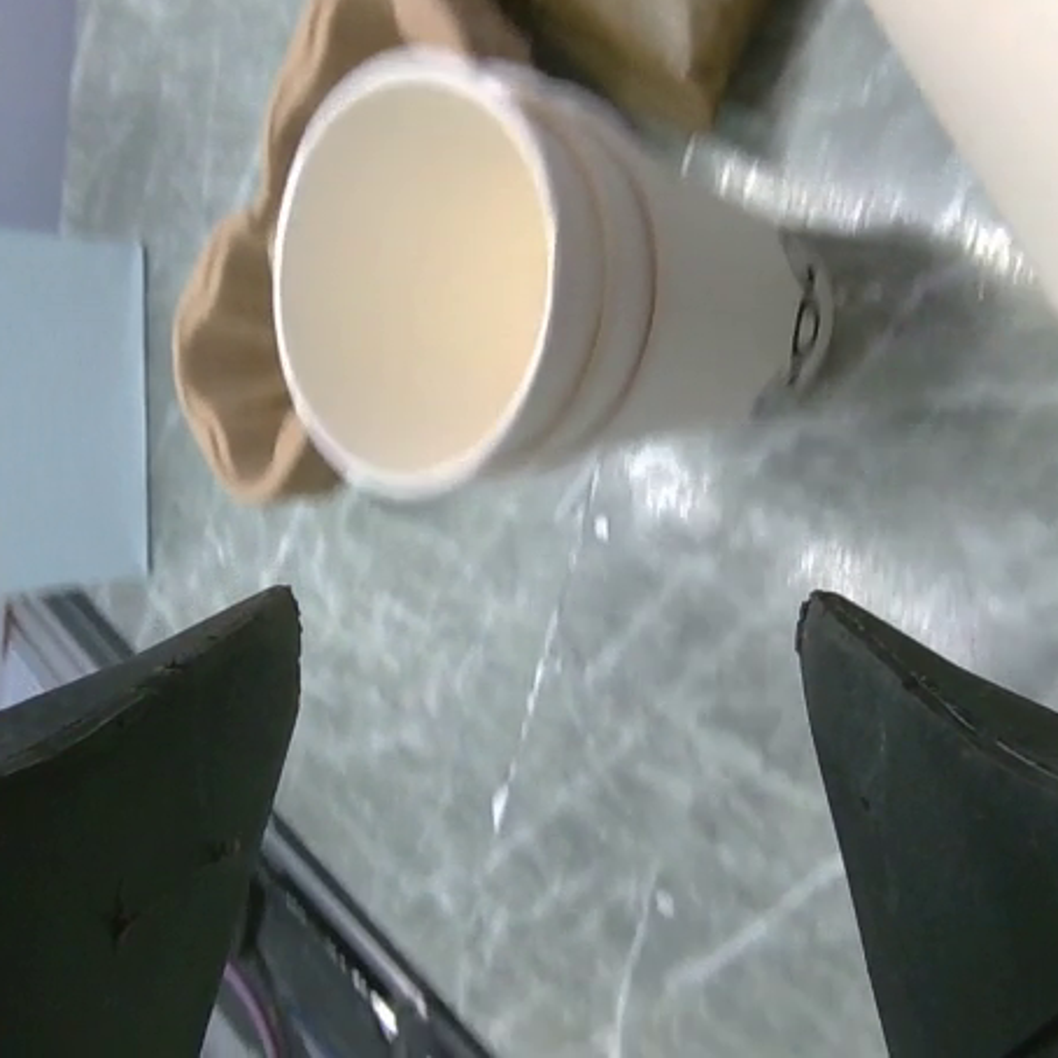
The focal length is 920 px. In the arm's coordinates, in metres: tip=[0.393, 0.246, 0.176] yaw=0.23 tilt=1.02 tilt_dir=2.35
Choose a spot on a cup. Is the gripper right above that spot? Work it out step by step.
Cup: pixel (621, 318)
Where the gripper would land: (920, 532)
Error right in the image ≈ -0.012 m
Error up in the image ≈ 0.050 m
Image right, in the arm's axes = (cos(yaw), sin(yaw)) = (cos(0.23), sin(0.23)) = (0.974, 0.228)
Image up, in the arm's axes = (-sin(yaw), cos(yaw)) = (-0.228, 0.974)
Move = error right × image right + error up × image up = -0.012 × (0.974, 0.228) + 0.050 × (-0.228, 0.974) = (-0.023, 0.046) m
New position = tip + move = (0.393, 0.246) + (-0.023, 0.046) = (0.370, 0.292) m
Length of the move = √((-0.023)² + 0.046²) = 0.051 m
Lined up (within 0.02 m)? 0.051 ≥ 0.02, so no
